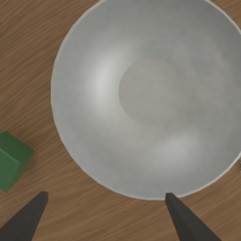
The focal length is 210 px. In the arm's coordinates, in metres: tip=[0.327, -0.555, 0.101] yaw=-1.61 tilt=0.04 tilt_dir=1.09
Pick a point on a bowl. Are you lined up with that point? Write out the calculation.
Bowl: pixel (155, 95)
Spot straight below the gripper: (111, 135)
Gap right in the picture ~ 0.051 m
Gap up in the picture ~ 0.046 m
Picture right, in the arm's axes = (cos(yaw), sin(yaw)) = (cos(-1.61), sin(-1.61)) = (-0.039, -0.999)
Picture up, in the arm's axes = (-sin(yaw), cos(yaw)) = (0.999, -0.039)
Move = gap right * picture right + gap up * picture up = 0.051 * (-0.039, -0.999) + 0.046 * (0.999, -0.039) = (0.044, -0.053) m
Target = tip + move = (0.327, -0.555) + (0.044, -0.053) = (0.371, -0.608) m
Length of the move = sqrt(0.044**2 + (-0.053)**2) = 0.069 m
Lined up (within 0.02 m)? 0.069 >= 0.02, so no
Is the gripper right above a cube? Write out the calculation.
Cube: pixel (4, 160)
Spot straight below the gripper: (111, 135)
Gap right in the picture ~ -0.123 m
Gap up in the picture ~ -0.027 m
Picture right, in the arm's axes = (cos(yaw), sin(yaw)) = (cos(-1.61), sin(-1.61)) = (-0.039, -0.999)
Picture up, in the arm's axes = (-sin(yaw), cos(yaw)) = (0.999, -0.039)
Move = gap right * picture right + gap up * picture up = -0.123 * (-0.039, -0.999) + (-0.027) * (0.999, -0.039) = (-0.022, 0.124) m
Target = tip + move = (0.327, -0.555) + (-0.022, 0.124) = (0.305, -0.431) m
Length of the move = sqrt((-0.022)**2 + 0.124**2) = 0.126 m
Lined up (within 0.02 m)? 0.126 >= 0.02, so no
